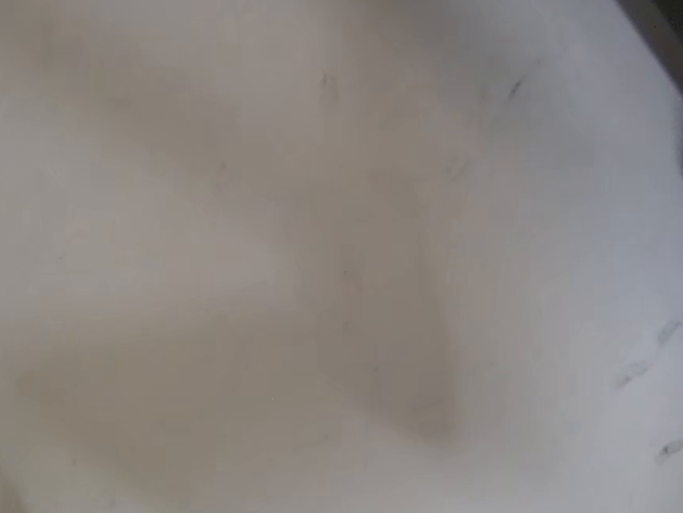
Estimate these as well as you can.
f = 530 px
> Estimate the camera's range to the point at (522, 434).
0.126 metres.
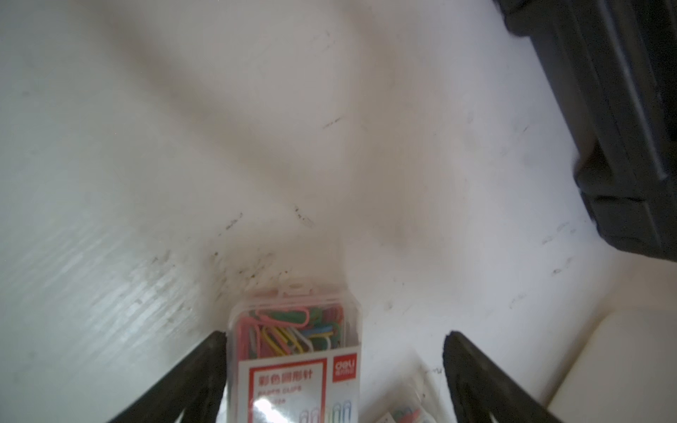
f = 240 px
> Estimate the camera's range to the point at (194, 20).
0.092 metres.
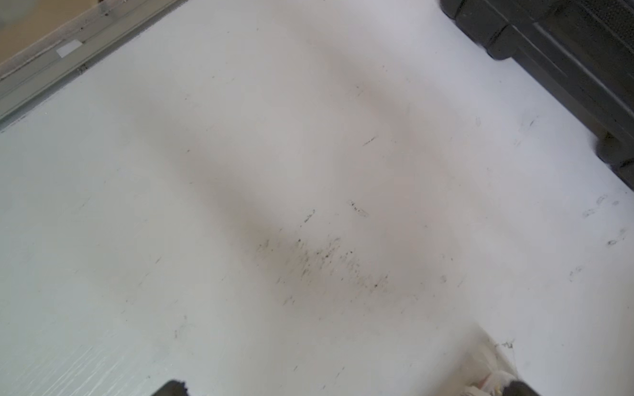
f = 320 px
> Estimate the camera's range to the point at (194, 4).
0.224 metres.
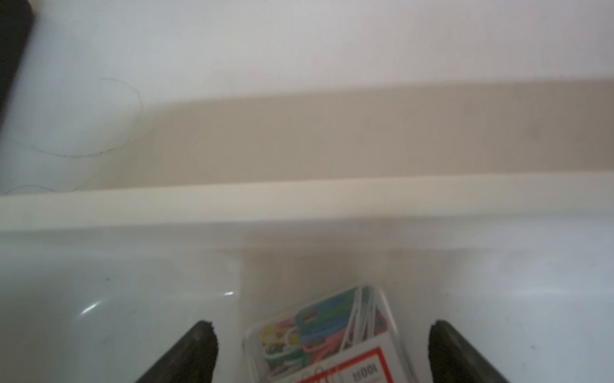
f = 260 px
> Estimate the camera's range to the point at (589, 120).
0.116 metres.
